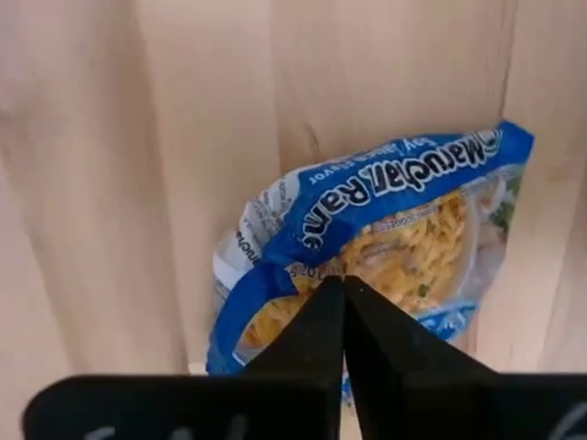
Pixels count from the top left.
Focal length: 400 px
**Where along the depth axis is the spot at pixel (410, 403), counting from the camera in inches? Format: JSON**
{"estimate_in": 2.0}

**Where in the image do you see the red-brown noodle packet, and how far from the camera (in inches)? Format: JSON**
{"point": null, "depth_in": null}

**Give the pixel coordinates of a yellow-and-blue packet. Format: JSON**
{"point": [376, 251]}

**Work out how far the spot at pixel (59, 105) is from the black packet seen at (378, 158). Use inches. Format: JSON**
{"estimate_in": null}

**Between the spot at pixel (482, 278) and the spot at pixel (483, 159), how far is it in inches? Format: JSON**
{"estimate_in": 1.6}

